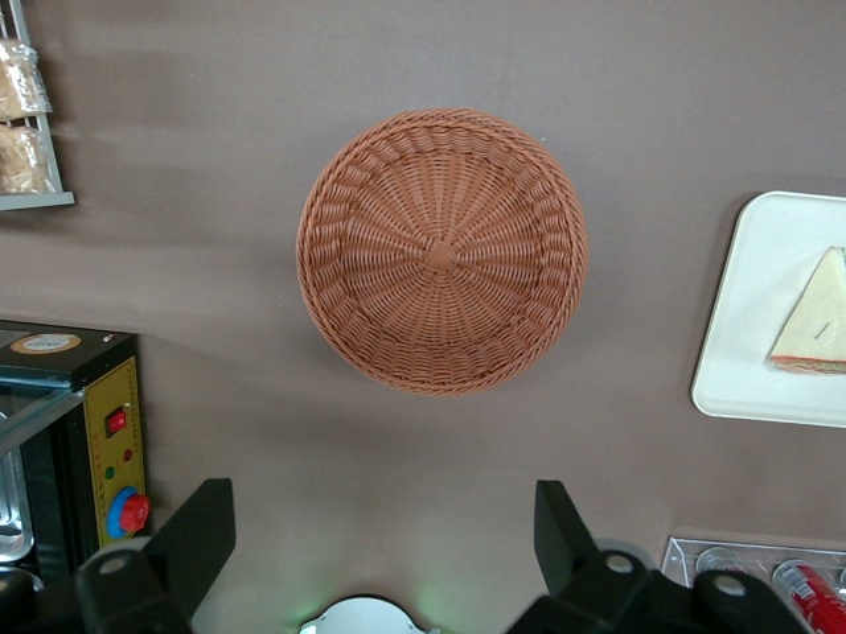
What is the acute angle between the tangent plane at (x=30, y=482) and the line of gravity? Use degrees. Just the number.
88
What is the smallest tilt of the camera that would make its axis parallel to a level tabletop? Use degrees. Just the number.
73
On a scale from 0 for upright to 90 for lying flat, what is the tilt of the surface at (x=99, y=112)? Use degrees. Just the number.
90
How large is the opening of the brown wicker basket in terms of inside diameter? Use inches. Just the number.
10.7
